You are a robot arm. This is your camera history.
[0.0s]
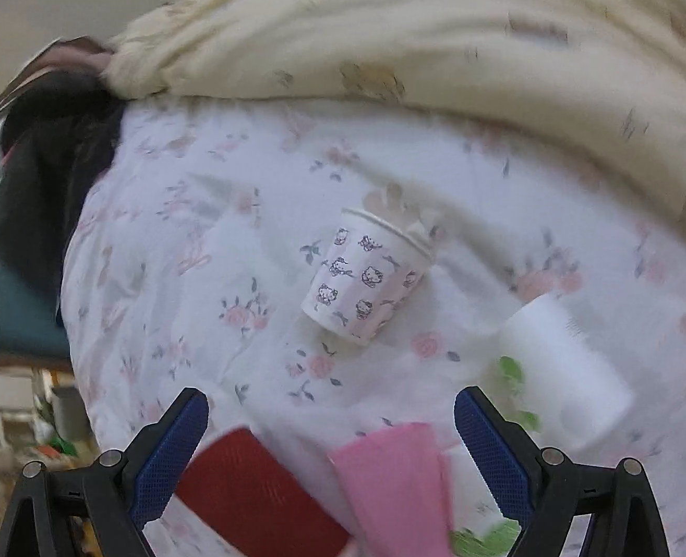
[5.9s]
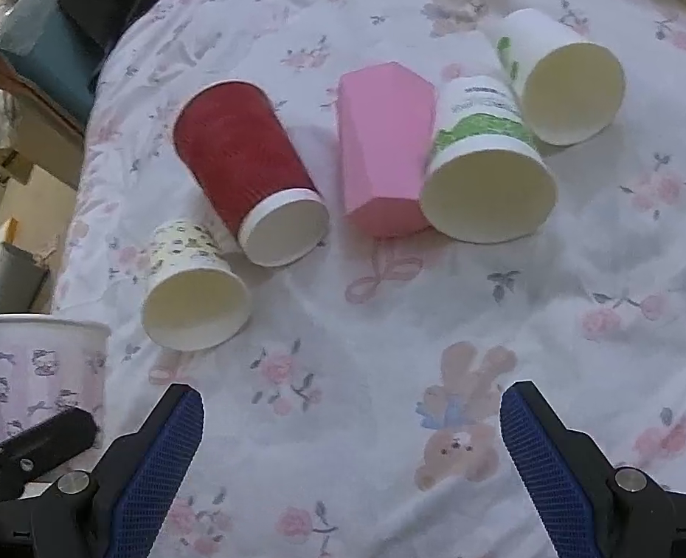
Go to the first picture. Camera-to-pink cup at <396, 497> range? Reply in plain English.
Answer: The distance from the camera to the pink cup at <396, 497> is 14.2 cm.
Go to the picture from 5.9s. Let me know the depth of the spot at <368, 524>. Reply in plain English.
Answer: The spot at <368, 524> lies at roughly 21.1 cm from the camera.
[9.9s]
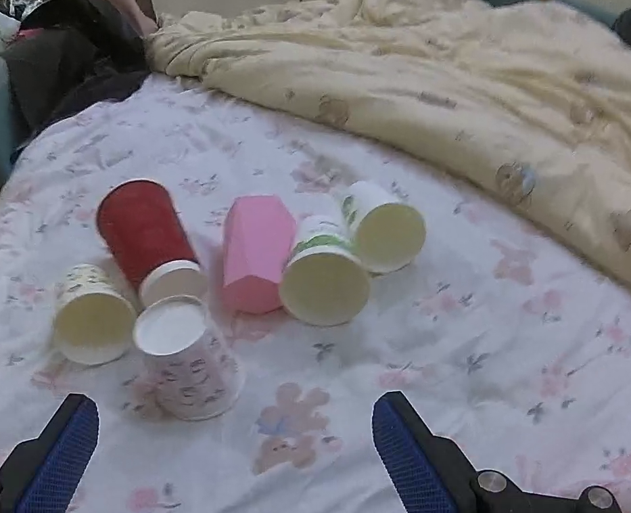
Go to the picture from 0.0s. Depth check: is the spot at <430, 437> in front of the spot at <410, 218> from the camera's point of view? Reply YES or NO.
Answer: YES
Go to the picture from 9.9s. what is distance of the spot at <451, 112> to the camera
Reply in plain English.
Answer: The range from the camera to the spot at <451, 112> is 51.2 cm.
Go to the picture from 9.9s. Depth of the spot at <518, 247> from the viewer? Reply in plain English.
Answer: From the lens, the spot at <518, 247> is about 39.8 cm away.
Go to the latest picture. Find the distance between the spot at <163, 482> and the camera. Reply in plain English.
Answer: Measured from the camera, the spot at <163, 482> is 23.6 cm away.
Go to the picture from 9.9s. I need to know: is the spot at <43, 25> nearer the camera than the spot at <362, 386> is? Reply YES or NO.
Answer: NO
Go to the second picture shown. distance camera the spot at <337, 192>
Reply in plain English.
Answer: Relative to the camera, the spot at <337, 192> sits at a depth of 31.8 cm.
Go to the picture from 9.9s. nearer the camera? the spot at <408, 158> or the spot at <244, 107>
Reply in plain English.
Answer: Between the spot at <408, 158> and the spot at <244, 107>, the one closer to the camera is the spot at <408, 158>.
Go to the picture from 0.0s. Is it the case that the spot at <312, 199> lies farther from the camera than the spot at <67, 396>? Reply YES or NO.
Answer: NO
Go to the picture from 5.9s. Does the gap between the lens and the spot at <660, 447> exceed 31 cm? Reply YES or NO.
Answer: NO
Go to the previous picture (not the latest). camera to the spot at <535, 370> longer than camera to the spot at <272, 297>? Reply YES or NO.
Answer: NO
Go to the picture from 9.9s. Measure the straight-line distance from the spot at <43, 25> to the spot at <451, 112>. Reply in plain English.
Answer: The straight-line distance between the spot at <43, 25> and the spot at <451, 112> is 115.5 cm.
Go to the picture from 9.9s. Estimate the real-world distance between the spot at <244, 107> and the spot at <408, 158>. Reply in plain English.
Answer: The estimated distance from the spot at <408, 158> to the spot at <244, 107> is 33.5 cm.
